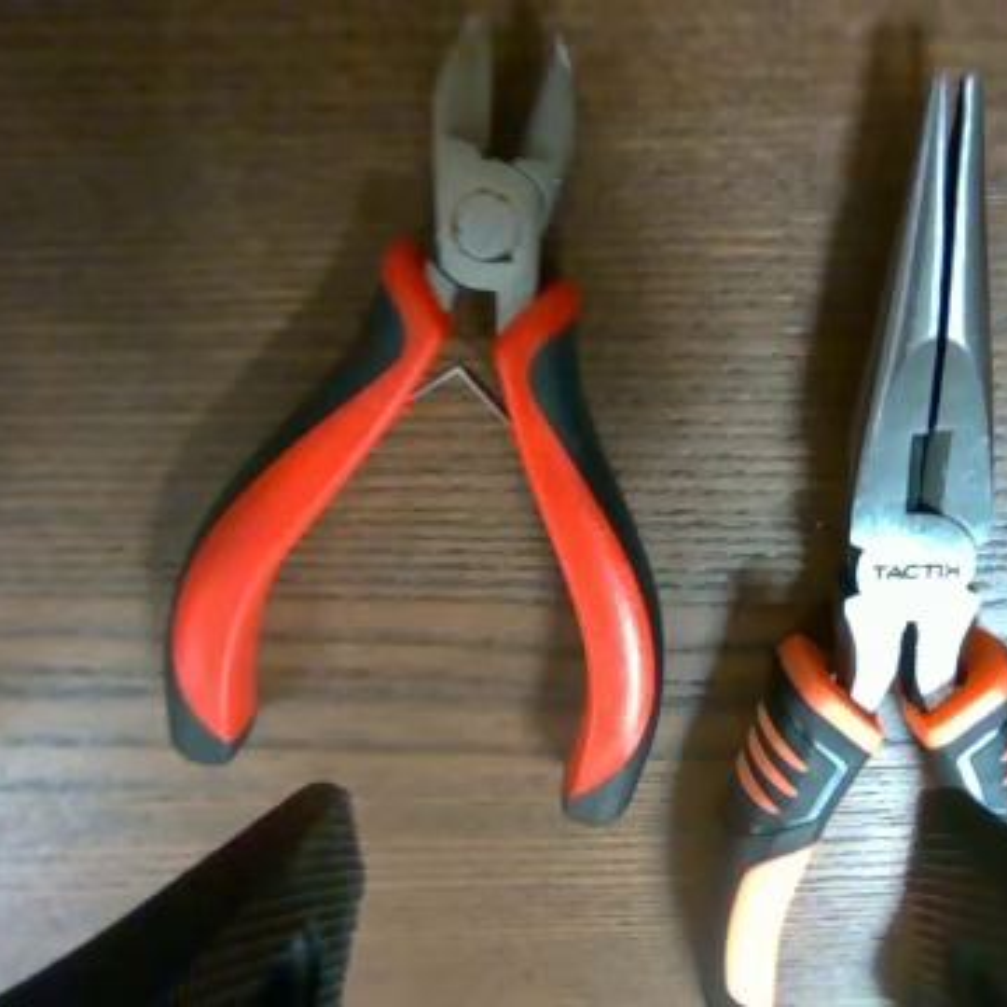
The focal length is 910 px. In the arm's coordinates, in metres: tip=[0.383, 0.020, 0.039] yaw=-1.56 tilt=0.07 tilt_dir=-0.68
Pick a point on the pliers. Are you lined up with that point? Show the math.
Pliers: at (490, 194)
Going straight down, the gripper lands at: (619, 663)
Error right in the image ≈ -0.015 m
Error up in the image ≈ 0.061 m
Image right, in the arm's axes = (cos(yaw), sin(yaw)) = (cos(-1.56), sin(-1.56)) = (0.011, -1.000)
Image up, in the arm's axes = (-sin(yaw), cos(yaw)) = (1.000, 0.011)
Move = error right · image right + error up · image up = -0.015 · (0.011, -1.000) + 0.061 · (1.000, 0.011) = (0.061, 0.016) m
Target = tip + move = (0.383, 0.020) + (0.061, 0.016) = (0.444, 0.036) m
Length of the move = √(0.061² + 0.016²) = 0.063 m
Lined up (within 0.02 m)? 0.063 ≥ 0.02, so no
